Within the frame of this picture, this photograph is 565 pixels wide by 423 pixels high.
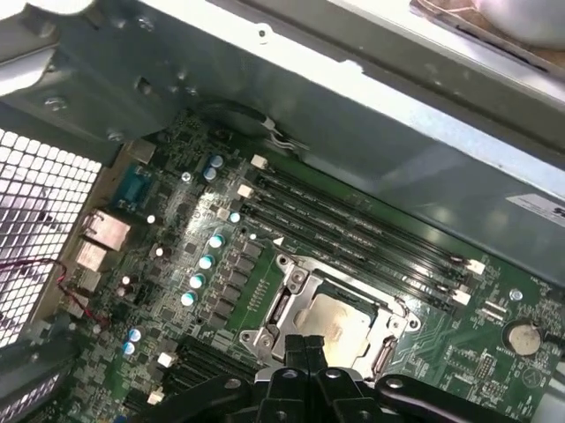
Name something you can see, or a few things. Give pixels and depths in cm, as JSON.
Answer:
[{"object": "cpu cover", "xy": [289, 303], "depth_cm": 22.2}]

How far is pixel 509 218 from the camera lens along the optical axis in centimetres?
14.8

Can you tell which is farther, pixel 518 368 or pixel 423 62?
pixel 518 368

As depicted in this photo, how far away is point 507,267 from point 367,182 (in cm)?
11.3

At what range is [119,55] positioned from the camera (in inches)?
4.90

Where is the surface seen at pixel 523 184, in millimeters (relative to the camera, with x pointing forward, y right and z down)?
(83, 58, -7)

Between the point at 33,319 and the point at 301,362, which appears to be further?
the point at 33,319

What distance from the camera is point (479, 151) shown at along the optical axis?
3.22 inches

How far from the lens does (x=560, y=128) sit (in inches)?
3.15

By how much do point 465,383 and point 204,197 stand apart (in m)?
0.210

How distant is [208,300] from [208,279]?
13 millimetres

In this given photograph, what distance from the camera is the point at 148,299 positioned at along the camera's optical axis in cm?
23.1

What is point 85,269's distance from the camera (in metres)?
0.216

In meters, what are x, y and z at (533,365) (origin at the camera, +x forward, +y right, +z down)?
(0.225, 0.165, 0.098)

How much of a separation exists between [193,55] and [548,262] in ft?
0.680

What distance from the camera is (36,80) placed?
100mm

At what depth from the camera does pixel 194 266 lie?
231 mm

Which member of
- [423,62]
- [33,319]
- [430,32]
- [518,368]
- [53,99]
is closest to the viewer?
[423,62]
